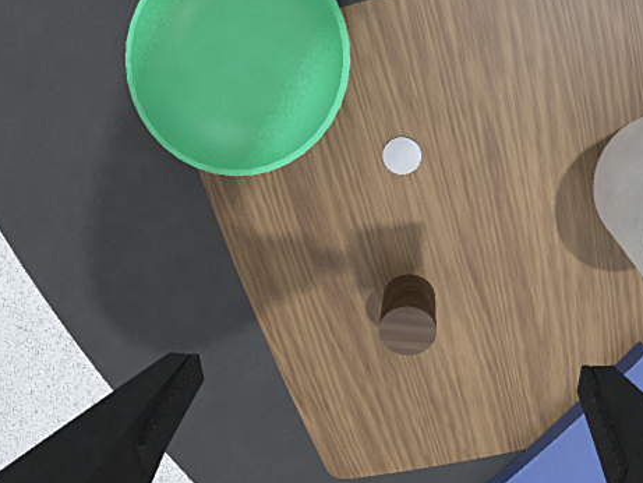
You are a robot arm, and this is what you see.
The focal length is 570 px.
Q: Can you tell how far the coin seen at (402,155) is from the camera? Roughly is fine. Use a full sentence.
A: The coin seen at (402,155) appears at a camera distance of 281 millimeters.
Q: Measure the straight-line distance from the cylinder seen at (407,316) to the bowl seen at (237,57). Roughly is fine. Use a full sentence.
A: Measured point to point, the cylinder seen at (407,316) and the bowl seen at (237,57) are 155 millimeters apart.
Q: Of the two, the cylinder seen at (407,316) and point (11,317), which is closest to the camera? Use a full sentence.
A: Looking at the cylinder seen at (407,316) and point (11,317), the camera sits closer to the cylinder seen at (407,316).
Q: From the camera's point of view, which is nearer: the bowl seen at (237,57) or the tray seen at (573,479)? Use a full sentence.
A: Between the bowl seen at (237,57) and the tray seen at (573,479), the one more in the foreground is the bowl.
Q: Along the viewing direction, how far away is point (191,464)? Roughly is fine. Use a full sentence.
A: The distance between the lens and point (191,464) is 402 millimeters.
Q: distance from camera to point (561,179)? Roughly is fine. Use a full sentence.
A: The depth of point (561,179) is 273 millimeters.
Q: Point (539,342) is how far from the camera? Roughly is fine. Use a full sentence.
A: Along the camera's viewing axis, point (539,342) is 313 millimeters out.
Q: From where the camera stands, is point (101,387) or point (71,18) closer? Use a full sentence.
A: Out of point (101,387) and point (71,18), closest to the camera is point (71,18).
